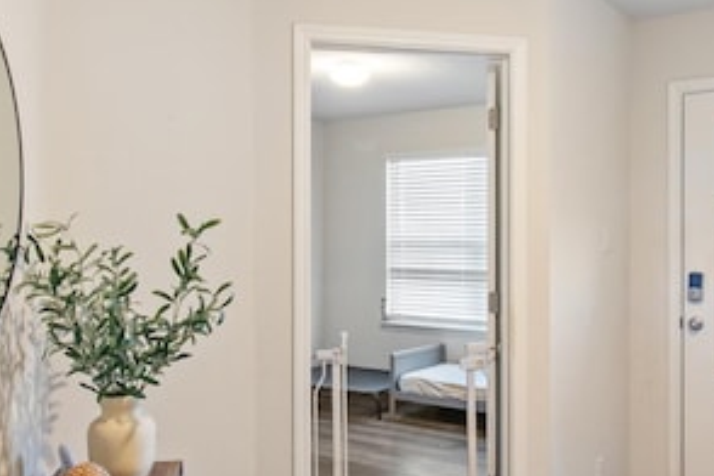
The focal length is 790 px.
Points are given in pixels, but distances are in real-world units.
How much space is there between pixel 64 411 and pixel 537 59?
207 centimetres

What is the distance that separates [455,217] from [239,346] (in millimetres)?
3659

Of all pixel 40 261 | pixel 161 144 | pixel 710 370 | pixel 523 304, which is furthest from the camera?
pixel 710 370

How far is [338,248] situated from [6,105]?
4.99 metres

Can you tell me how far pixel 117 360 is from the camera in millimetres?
1919

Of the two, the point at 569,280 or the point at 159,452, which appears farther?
the point at 569,280

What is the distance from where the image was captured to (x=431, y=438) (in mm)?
5132

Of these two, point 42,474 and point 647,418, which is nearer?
point 42,474

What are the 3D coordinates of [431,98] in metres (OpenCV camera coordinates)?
(0.54, -1.00, 5.78)

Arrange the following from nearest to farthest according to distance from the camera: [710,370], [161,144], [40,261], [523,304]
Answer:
1. [40,261]
2. [161,144]
3. [523,304]
4. [710,370]

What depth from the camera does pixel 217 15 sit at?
2.62 meters

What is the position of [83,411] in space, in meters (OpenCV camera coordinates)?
(-0.77, 0.50, 2.24)

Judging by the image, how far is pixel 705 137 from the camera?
12.0ft

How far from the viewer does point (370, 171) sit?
652cm

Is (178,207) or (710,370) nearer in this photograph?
(178,207)

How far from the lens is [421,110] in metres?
6.20

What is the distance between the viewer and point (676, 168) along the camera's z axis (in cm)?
372

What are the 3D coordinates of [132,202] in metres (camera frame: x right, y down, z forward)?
(-0.66, -0.10, 2.35)

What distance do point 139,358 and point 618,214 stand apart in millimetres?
2532

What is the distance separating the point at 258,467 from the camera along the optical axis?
106 inches

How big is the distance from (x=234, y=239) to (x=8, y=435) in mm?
1018

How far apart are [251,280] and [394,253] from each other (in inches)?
147

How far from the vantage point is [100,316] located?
6.32 ft
